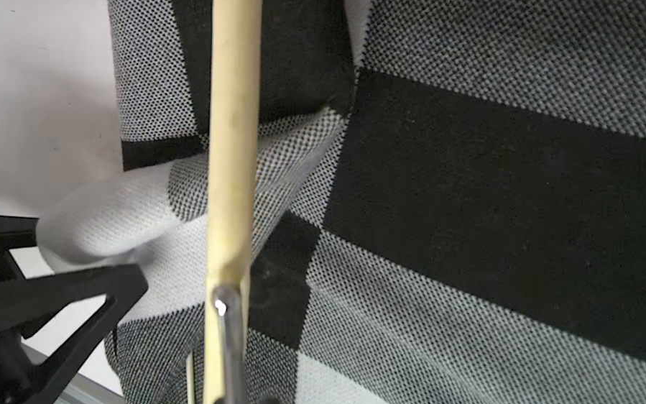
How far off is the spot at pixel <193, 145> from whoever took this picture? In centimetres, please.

The camera is 22.2 centimetres from the spot at pixel <193, 145>.

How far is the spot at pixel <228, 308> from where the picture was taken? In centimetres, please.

Its depth is about 10.2 centimetres.

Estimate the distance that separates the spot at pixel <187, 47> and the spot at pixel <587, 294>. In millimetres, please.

Somewhere around 183 millimetres.

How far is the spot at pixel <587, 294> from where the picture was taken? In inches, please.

About 8.0 inches from the camera.

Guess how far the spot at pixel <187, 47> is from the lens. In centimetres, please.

20.4 centimetres or so.

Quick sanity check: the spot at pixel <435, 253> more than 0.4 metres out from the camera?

no

